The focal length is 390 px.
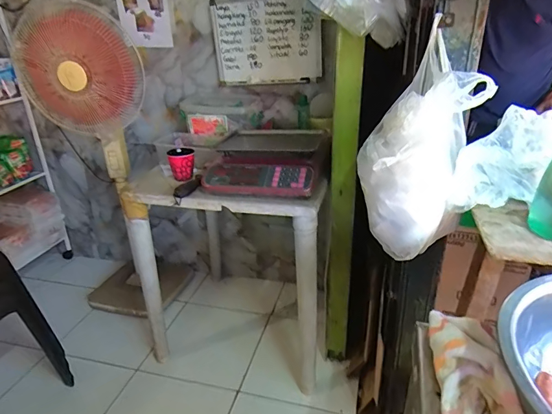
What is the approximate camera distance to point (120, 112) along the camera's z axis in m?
1.383

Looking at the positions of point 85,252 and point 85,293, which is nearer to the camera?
point 85,293

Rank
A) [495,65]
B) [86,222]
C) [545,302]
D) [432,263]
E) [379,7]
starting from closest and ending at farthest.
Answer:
[545,302] < [379,7] < [432,263] < [495,65] < [86,222]

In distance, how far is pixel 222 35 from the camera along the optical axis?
1439mm

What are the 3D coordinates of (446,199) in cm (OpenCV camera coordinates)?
(32.5, -1.4, 74.7)

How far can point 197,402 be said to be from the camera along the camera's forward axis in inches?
50.07

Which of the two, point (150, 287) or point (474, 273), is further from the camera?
point (150, 287)

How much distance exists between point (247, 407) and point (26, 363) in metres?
0.845

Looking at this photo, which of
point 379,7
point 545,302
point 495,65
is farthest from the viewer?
point 495,65

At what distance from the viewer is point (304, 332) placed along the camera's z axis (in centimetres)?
122.2

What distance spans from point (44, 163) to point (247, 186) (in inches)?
49.41

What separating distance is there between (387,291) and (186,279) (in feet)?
3.420

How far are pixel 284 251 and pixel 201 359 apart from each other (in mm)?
593

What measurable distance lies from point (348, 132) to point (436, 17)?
0.380 m

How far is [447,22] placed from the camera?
0.765 metres

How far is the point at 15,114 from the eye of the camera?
1.746 meters

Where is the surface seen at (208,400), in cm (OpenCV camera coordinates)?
(-21.7, 62.9, 127.2)

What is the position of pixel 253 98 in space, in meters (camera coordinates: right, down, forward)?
(-0.078, -0.378, 1.367)

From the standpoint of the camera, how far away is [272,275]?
1.829 m

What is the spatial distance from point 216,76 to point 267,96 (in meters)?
0.222

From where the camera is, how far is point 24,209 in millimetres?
1824

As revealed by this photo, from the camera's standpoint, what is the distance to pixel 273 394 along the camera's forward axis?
1.272 meters
